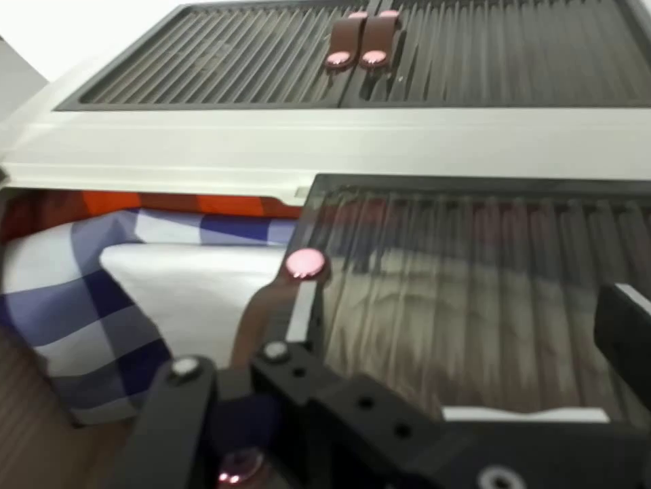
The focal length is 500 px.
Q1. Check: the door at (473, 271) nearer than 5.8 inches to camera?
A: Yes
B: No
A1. B: No

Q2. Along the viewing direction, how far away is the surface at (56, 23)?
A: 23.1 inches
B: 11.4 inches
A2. A: 23.1 inches

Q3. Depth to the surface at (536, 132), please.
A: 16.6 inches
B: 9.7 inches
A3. B: 9.7 inches

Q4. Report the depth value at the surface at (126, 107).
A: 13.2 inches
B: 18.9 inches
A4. A: 13.2 inches

